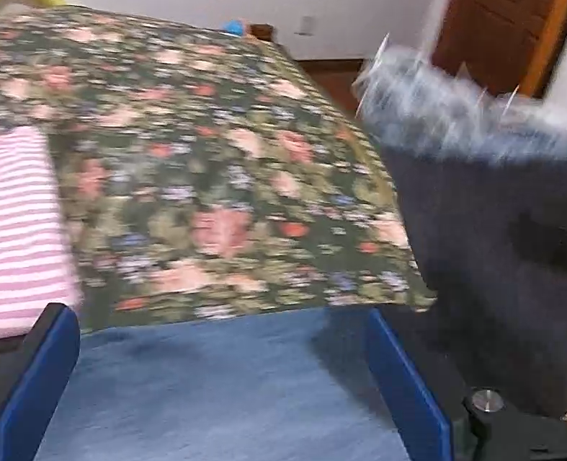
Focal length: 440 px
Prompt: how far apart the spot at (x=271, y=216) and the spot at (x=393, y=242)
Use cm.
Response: Straight line: 15.1cm.

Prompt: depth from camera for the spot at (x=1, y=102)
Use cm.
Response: Around 54.0cm.

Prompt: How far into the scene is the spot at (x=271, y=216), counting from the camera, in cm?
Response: I'd estimate 48.4cm.

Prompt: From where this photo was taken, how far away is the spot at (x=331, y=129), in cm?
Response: Somewhere near 61.3cm.

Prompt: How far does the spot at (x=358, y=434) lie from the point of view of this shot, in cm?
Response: It's roughly 26.1cm from the lens.

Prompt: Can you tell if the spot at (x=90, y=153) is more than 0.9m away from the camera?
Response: no

